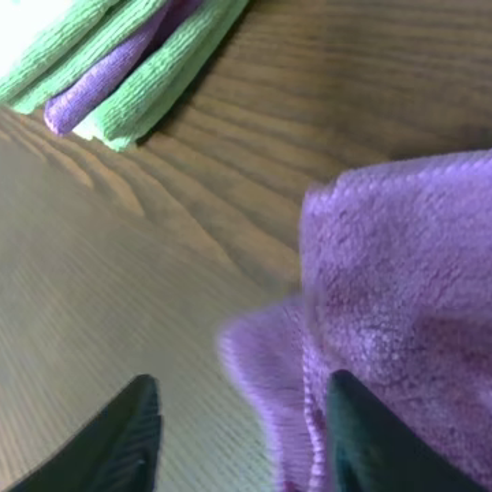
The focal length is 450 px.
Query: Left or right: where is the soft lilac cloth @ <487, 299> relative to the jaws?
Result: right
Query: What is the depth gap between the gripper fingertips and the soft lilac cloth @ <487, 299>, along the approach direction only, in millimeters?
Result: approx. 34 mm
